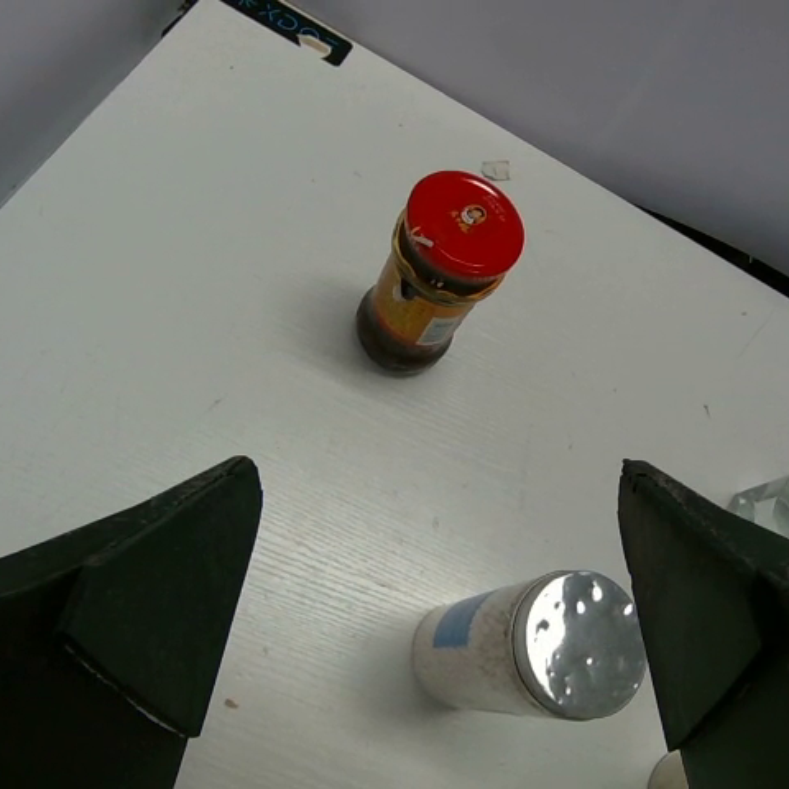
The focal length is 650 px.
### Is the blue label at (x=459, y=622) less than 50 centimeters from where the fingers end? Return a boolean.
True

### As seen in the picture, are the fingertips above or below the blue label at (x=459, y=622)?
Above

